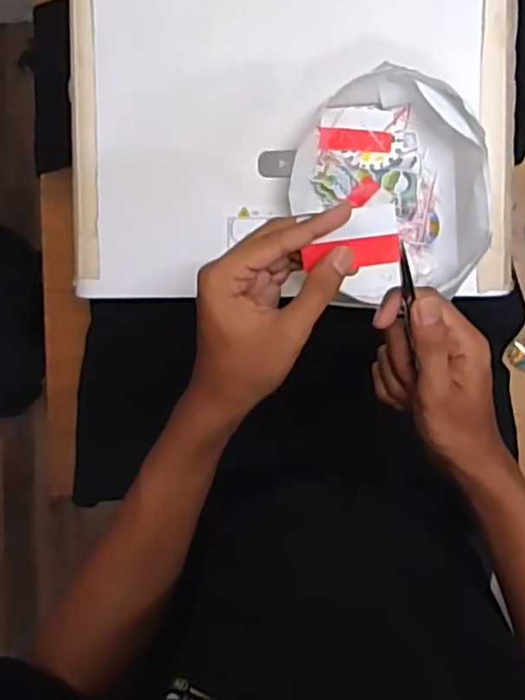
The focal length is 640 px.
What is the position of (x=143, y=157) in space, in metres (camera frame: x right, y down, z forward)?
(-0.110, -0.179, 0.588)

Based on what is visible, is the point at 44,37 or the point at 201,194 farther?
the point at 44,37

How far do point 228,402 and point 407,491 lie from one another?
41.6 cm

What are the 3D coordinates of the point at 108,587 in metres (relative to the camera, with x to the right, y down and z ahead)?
(-0.100, 0.154, 0.426)

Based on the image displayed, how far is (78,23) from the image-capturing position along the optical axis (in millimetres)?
587

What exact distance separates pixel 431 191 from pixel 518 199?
219 mm

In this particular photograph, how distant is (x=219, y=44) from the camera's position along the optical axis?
1.872 ft

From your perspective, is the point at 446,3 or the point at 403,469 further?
the point at 403,469

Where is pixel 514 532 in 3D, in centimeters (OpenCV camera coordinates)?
(16.8, 12.1, 43.2)

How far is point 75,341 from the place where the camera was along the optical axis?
743 mm

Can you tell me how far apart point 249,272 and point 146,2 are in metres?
0.34

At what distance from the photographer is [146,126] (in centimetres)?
58.3

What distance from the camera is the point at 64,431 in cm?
75.8

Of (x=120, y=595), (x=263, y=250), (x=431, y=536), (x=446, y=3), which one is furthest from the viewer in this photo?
(x=431, y=536)

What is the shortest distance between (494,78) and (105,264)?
39.0 centimetres

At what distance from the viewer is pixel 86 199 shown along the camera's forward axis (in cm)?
60.0

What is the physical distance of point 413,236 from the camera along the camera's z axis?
565mm

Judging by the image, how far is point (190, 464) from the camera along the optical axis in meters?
0.41

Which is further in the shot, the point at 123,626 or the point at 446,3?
the point at 446,3

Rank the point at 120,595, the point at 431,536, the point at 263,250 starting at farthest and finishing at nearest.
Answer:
the point at 431,536, the point at 120,595, the point at 263,250

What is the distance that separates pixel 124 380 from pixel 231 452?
155 mm

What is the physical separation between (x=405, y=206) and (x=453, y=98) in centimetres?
9.6

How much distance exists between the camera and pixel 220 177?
1.913 ft
